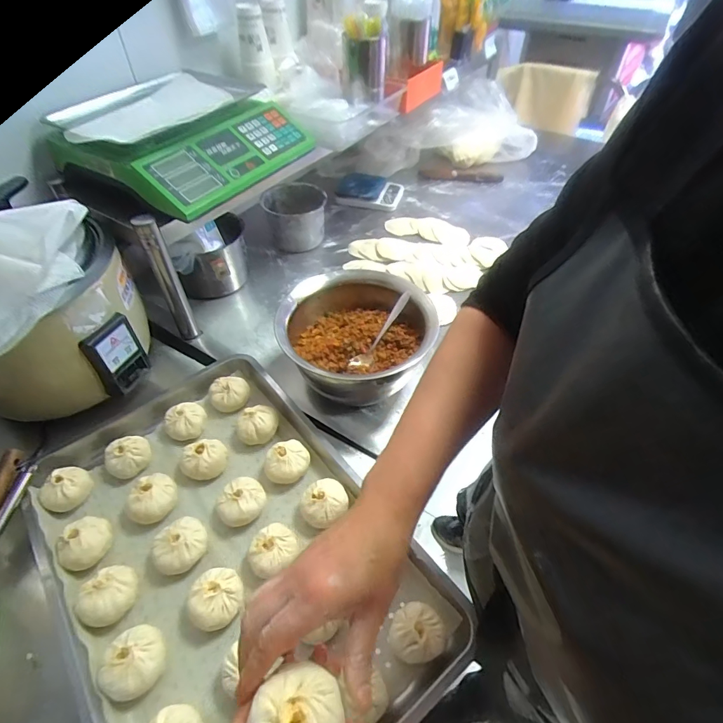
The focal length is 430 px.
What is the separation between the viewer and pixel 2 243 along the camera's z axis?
538 mm

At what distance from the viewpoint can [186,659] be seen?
51.2 centimetres

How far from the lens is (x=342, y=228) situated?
117.9 centimetres

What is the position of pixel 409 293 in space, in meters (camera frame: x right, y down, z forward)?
(0.084, -0.119, 0.757)

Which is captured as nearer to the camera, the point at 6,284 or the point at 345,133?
the point at 6,284

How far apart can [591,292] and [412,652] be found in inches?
17.63

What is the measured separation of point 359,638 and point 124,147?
759 mm

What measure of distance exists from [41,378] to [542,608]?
76.2 centimetres

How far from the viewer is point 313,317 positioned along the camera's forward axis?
2.655 feet

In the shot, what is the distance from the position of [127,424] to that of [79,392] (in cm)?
10.1

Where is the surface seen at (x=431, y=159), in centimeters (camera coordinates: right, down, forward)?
(22.7, -65.8, 141.1)

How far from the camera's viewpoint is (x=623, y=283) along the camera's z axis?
0.674 feet

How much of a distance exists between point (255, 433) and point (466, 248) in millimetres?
697

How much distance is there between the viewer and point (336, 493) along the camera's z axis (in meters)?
0.598

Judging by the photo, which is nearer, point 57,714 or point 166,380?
point 57,714

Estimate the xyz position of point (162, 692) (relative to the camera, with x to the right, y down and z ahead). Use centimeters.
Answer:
(-22.8, 37.9, 49.6)

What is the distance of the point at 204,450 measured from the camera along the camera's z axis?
65.1 centimetres

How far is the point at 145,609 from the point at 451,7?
70.76 inches

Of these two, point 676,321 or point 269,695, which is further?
point 269,695

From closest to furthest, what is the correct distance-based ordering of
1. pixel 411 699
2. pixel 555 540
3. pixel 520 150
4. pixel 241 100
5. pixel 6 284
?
1. pixel 555 540
2. pixel 411 699
3. pixel 6 284
4. pixel 241 100
5. pixel 520 150

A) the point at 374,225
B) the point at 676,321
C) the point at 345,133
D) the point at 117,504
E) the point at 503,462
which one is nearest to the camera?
the point at 676,321

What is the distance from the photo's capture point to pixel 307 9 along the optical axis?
117.4 centimetres

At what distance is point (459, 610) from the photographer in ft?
1.704
